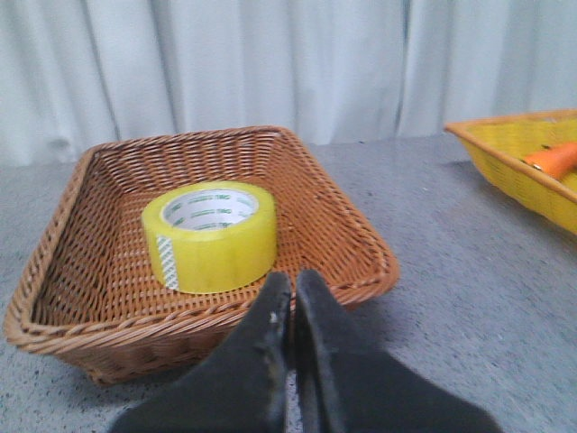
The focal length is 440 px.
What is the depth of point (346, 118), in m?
0.68
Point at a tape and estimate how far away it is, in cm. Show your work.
Pixel: (195, 253)
Edges: (149, 250), (275, 223)
Span in the image = √((275 − 149)² + (250 − 223)²) = 129 px
Actual span ≈ 10.2 cm
Depth = focal length × actual span / span in the image = 440 × 10.2 / 129 = 34.8 cm
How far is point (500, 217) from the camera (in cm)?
48.1
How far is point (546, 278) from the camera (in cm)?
38.6
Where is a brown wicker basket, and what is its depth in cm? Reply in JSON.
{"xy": [88, 306], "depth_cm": 33.1}
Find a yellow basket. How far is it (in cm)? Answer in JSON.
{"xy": [503, 167], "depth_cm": 46.9}
